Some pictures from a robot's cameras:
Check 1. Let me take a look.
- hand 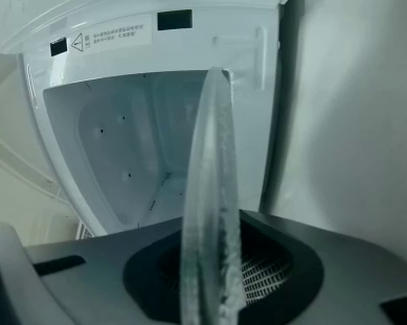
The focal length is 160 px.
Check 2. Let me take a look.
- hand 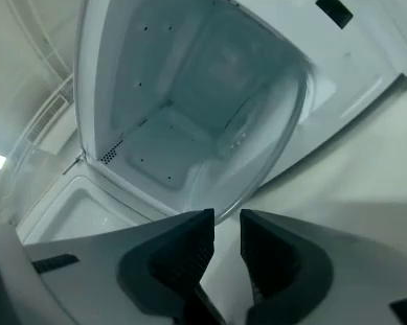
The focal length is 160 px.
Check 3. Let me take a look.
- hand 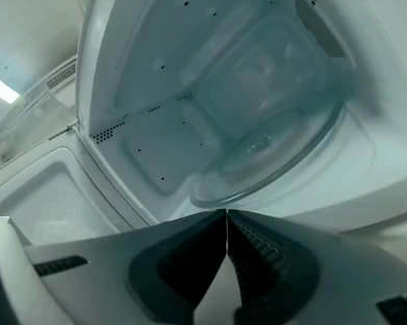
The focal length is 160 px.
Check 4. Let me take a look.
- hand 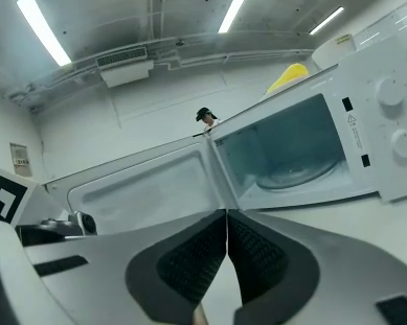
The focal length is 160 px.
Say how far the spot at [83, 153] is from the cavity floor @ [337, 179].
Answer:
377.4 cm
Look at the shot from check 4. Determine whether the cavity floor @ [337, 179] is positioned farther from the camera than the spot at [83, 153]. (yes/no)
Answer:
no
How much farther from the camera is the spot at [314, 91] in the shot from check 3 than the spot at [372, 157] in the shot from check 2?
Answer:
14.7 cm
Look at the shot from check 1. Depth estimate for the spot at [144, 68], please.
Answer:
9.0 cm
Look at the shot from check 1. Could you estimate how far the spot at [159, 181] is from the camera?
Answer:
41.8 cm
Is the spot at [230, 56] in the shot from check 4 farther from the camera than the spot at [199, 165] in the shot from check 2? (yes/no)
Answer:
yes
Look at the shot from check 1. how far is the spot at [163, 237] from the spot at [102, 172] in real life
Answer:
19.8 cm
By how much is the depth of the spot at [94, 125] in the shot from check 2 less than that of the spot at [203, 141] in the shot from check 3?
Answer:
18.2 cm
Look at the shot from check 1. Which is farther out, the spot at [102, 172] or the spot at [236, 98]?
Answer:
the spot at [102, 172]
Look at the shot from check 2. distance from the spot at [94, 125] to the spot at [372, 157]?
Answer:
28.3 cm
